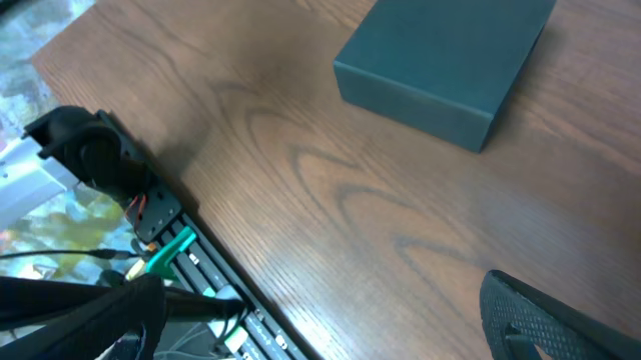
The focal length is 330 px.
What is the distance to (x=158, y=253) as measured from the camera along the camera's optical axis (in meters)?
0.417

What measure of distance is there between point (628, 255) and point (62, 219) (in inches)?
29.03

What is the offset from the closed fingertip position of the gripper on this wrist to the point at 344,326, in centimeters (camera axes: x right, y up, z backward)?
(3.0, -13.2, -26.9)

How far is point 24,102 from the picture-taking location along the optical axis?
0.704 m

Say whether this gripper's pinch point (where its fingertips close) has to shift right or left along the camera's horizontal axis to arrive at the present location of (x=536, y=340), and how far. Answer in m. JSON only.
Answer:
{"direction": "right", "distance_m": 0.049}

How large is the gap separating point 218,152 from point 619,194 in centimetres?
50.7

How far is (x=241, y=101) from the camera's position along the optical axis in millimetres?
533

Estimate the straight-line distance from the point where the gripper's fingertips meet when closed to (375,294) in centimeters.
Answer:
29.9

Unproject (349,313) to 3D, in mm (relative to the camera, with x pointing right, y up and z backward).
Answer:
(36, -154, -368)

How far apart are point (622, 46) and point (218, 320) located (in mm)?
602

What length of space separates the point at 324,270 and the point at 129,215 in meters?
0.289

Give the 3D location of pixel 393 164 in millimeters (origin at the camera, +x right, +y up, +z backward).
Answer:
(99, 18, -426)

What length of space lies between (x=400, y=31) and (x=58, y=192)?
0.447 meters

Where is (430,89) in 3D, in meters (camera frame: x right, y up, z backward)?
(0.124, 0.098, -0.358)

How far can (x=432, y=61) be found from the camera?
372mm

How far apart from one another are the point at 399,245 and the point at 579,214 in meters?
0.197

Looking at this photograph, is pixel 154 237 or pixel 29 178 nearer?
pixel 29 178

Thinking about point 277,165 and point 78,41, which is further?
point 78,41

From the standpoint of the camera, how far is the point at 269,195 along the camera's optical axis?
0.452 metres

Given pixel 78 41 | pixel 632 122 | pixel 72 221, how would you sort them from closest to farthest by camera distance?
pixel 632 122 < pixel 72 221 < pixel 78 41

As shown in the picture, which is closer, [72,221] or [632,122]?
[632,122]

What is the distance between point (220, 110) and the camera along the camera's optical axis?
536 millimetres

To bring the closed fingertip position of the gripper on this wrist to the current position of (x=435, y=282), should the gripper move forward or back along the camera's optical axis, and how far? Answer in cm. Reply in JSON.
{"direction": "forward", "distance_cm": 26.4}

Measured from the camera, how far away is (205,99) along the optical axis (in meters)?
0.554

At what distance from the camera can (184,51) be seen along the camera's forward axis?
61.7 centimetres

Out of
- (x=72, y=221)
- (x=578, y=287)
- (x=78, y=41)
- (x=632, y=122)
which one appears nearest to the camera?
(x=578, y=287)

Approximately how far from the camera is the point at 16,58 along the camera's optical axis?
2.477ft
